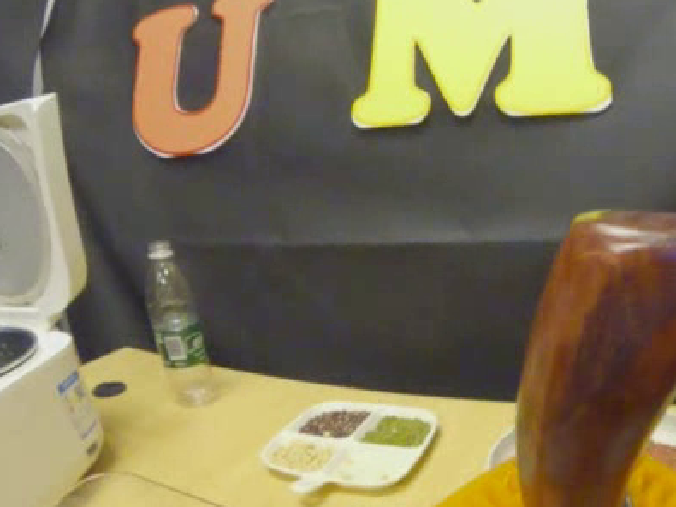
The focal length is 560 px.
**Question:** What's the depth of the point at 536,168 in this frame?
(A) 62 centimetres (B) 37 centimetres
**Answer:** A

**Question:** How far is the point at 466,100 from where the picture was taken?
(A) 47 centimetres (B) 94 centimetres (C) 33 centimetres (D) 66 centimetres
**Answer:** D

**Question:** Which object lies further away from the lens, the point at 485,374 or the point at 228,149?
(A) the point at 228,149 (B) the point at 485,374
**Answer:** A

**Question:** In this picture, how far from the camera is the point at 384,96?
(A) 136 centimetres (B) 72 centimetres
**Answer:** B

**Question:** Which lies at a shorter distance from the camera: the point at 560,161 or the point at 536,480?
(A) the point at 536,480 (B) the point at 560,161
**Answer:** A

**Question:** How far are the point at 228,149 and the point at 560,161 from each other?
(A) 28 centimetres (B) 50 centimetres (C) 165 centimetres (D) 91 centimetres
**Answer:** B

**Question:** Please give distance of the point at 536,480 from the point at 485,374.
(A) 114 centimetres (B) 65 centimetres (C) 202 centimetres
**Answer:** B

